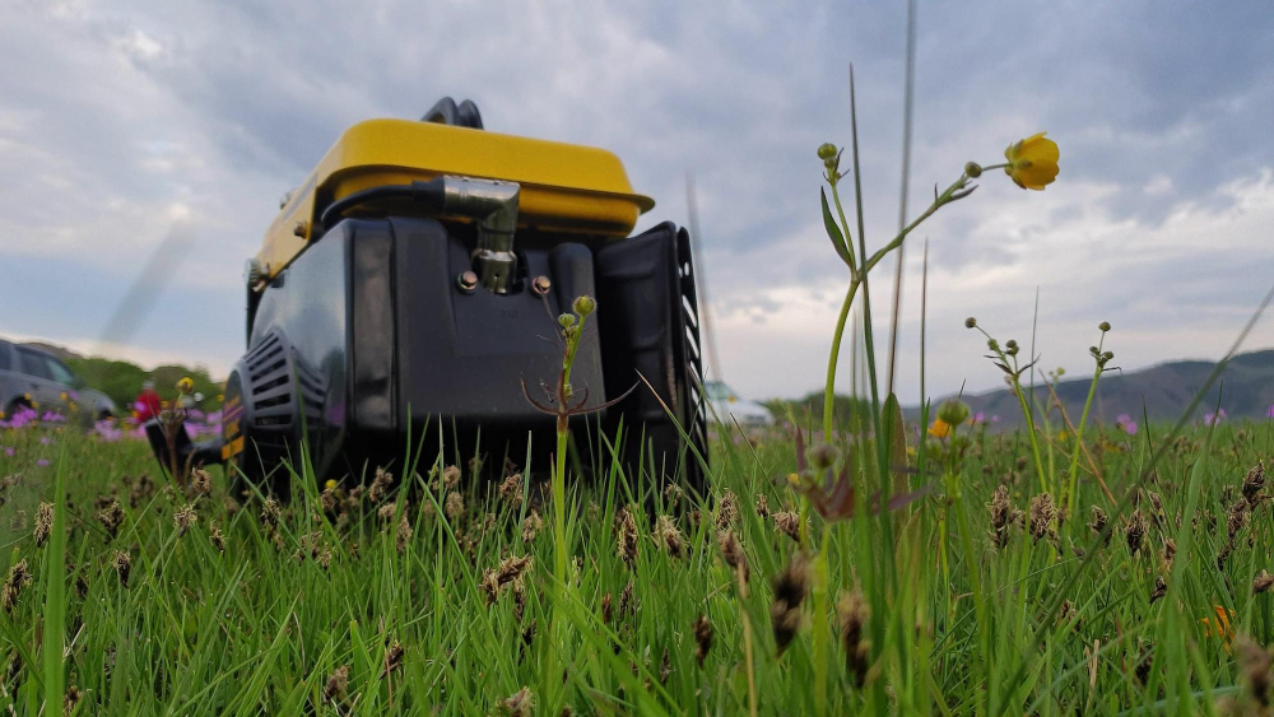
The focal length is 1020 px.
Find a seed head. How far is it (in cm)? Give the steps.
Position in the image: (789, 601)
Edge pixels: (779, 653), (798, 553)
Size in pixels = sqrt((798 - 779)^2 + (653 - 553)^2) = 102 px
Real size ≈ 2.5 cm
Distance = focal length * real size / size in pixels = 1020 * 2.5 / 102 = 25.0 cm
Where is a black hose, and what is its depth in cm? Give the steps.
Position in the image: (385, 192)
Edge pixels: (322, 210), (442, 186)
Size in pixels = sqrt((442 - 322)^2 + (210 - 186)^2) = 122 px
Real size ≈ 9.0 cm
Distance = focal length * real size / size in pixels = 1020 * 9.0 / 122 = 75.2 cm
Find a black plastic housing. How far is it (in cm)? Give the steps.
Position in the image: (464, 350)
Edge pixels: (235, 369), (697, 343)
Size in pixels = sqrt((697 - 235)^2 + (369 - 343)^2) = 463 px
Real size ≈ 34.2 cm
Distance = focal length * real size / size in pixels = 1020 * 34.2 / 463 = 75.3 cm
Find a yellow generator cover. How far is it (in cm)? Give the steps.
Position in the image: (463, 154)
Edge pixels: (287, 200), (627, 177)
Size in pixels = sqrt((627 - 287)^2 + (200 - 177)^2) = 341 px
Real size ≈ 28.4 cm
Distance = focal length * real size / size in pixels = 1020 * 28.4 / 341 = 85.0 cm
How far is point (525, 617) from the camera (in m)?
0.425
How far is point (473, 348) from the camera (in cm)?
73.7
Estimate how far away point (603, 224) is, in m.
0.879
